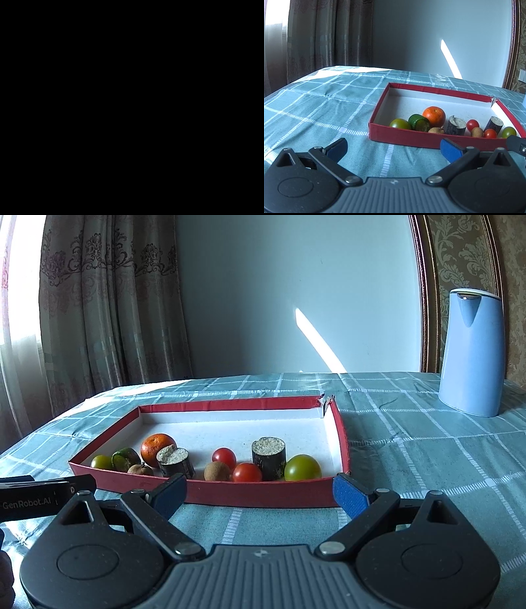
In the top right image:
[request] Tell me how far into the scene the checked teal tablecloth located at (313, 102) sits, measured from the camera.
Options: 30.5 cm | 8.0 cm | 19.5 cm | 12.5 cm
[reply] 30.5 cm
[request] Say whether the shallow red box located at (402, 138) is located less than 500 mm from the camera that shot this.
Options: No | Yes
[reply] Yes
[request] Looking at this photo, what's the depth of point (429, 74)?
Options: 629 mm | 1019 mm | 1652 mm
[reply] 629 mm
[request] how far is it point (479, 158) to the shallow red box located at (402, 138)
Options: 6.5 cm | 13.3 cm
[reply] 13.3 cm
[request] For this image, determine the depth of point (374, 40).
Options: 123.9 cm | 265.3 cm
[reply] 123.9 cm
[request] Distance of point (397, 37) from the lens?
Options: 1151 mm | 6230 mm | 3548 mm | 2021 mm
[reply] 1151 mm
